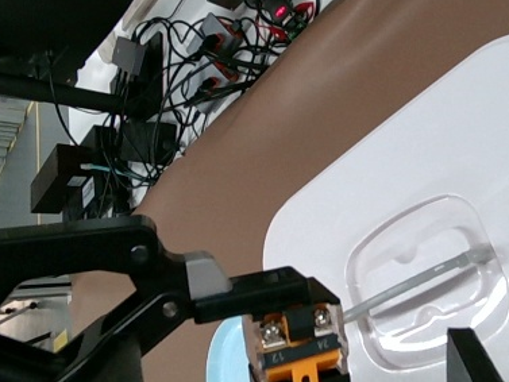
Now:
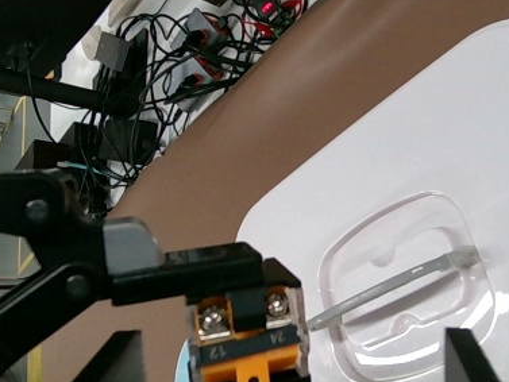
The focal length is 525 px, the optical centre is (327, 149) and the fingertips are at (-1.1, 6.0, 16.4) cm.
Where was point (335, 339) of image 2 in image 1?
[364, 330]
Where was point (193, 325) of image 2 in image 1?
[257, 336]
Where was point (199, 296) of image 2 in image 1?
[261, 314]
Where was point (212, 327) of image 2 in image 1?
[272, 337]
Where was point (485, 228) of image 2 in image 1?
[499, 228]
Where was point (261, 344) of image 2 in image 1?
[310, 349]
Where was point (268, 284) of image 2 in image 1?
[313, 302]
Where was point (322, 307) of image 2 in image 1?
[350, 302]
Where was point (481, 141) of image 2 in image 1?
[493, 147]
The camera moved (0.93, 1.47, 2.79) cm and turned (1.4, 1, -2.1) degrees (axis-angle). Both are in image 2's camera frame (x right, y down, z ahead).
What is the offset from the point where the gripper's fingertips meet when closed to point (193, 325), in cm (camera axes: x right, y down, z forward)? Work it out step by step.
Match in image 1: (257, 336)
Lens distortion: small
Corrected for the turn = (257, 336) rotated by (-1.4, -1, 2.1) degrees = (240, 348)
Parallax in x = 240 − 193 = 47 px
Pixels from centre = 240 − 327 = -87 px
Depth = (focal length × move right − pixels from centre × move ahead) ÷ parallax = (525 × 0.93 − (-87) × 2.79) ÷ 47 = (488.25 − (-242.73)) ÷ 47 = 730.98 ÷ 47 = 15.6 cm
Right of the camera = (x − centre x) × depth ÷ focal length = (193 − 327) × 15.6 ÷ 525 = -4.0 cm
Down from the camera = (y − centre y) × depth ÷ focal length = (325 − 149) × 15.6 ÷ 525 = 5.2 cm
Offset = (right, down, depth) − fingertips = (-4.0, 5.2, 15.6) − (-1.1, 6.0, 16.4) = (-2.9, -0.8, -0.8) cm
Is that point where the fingertips would close? maybe
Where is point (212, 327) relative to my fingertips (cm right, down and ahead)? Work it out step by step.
Match in image 1: (272, 337)
Lens distortion: small
Corrected for the turn = (272, 337) rotated by (-1.4, -1, 2.1) degrees = (255, 350)
Parallax in x = 255 − 212 = 43 px
Pixels from centre = 255 − 327 = -72 px
Depth = (focal length × move right − pixels from centre × move ahead) ÷ parallax = (525 × 0.93 − (-72) × 2.79) ÷ 43 = (488.25 − (-200.88)) ÷ 43 = 689.13 ÷ 43 = 16.0 cm
Right of the camera = (x − centre x) × depth ÷ focal length = (212 − 327) × 16.0 ÷ 525 = -3.5 cm
Down from the camera = (y − centre y) × depth ÷ focal length = (327 − 149) × 16.0 ÷ 525 = 5.4 cm
Offset = (right, down, depth) − fingertips = (-3.5, 5.4, 16.0) − (-1.1, 6.0, 16.4) = (-2.4, -0.6, -0.4) cm
Is that point where the fingertips would close? maybe
